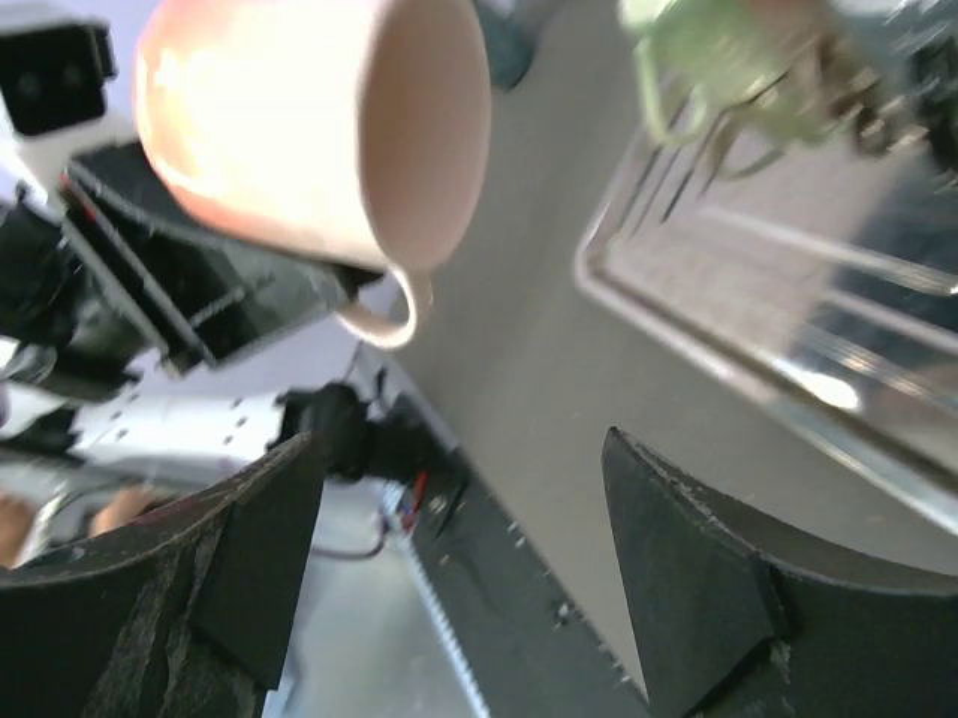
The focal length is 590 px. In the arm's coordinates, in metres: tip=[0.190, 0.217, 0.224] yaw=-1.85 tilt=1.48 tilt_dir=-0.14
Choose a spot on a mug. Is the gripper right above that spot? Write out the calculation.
Mug: pixel (318, 127)
Spot straight below the gripper: (872, 551)
Error right in the image: about 0.015 m (as if seen from straight overhead; perspective puts the point's pixel left of the landing spot)
Error up in the image: about 0.066 m
Image right, in the arm's axes = (cos(yaw), sin(yaw)) = (cos(-1.85), sin(-1.85)) = (-0.276, -0.961)
Image up, in the arm's axes = (-sin(yaw), cos(yaw)) = (0.961, -0.276)
Move = error right * image right + error up * image up = 0.015 * (-0.276, -0.961) + 0.066 * (0.961, -0.276) = (0.059, -0.033) m
Goal = tip + move = (0.190, 0.217) + (0.059, -0.033) = (0.249, 0.184) m
Length of the move = sqrt(0.059^2 + (-0.033)^2) = 0.068 m
Lined up (within 0.02 m)? 0.068 >= 0.02, so no
